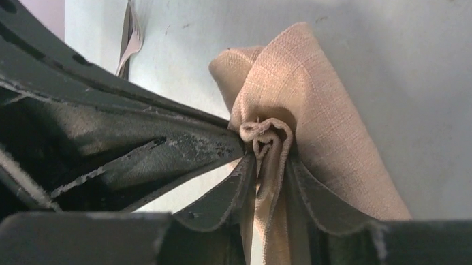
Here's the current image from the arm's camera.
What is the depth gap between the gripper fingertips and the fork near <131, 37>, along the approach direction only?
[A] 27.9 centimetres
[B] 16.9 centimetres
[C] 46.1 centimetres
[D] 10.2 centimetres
B
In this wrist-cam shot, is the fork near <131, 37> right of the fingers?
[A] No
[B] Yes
A
